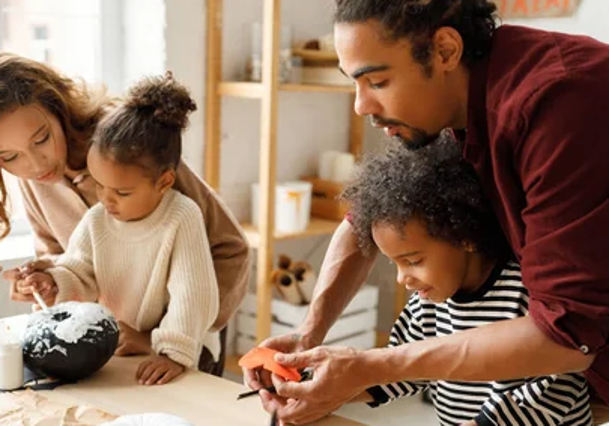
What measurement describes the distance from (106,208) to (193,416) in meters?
0.52

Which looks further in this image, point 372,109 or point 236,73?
point 236,73

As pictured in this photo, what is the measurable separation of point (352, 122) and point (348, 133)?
0.05m

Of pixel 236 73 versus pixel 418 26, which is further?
pixel 236 73

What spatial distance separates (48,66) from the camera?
179 cm

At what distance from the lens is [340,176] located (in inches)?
132

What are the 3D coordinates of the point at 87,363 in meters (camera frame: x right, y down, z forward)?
(-0.37, 0.26, 1.45)

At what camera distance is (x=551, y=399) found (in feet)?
4.24

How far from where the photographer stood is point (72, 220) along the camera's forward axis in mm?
1867

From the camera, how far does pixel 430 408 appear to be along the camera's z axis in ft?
10.6

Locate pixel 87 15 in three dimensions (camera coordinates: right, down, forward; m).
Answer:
(-0.73, -0.66, 2.86)

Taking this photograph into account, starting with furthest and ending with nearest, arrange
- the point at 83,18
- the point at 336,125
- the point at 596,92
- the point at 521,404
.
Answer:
the point at 336,125, the point at 83,18, the point at 521,404, the point at 596,92

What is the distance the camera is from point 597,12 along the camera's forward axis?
3050 millimetres

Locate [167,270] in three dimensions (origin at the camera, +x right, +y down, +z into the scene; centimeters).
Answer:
(-27, 11, 164)

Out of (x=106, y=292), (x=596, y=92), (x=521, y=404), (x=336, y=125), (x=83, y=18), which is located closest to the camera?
(x=596, y=92)

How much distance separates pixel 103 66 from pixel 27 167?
4.03 feet

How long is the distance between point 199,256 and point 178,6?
4.73 feet

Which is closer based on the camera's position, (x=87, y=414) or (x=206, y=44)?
(x=87, y=414)

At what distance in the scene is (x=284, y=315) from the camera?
3036mm

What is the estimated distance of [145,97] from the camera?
164 cm

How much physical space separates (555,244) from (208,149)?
212cm

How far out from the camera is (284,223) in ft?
10.0

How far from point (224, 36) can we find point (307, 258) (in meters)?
1.01
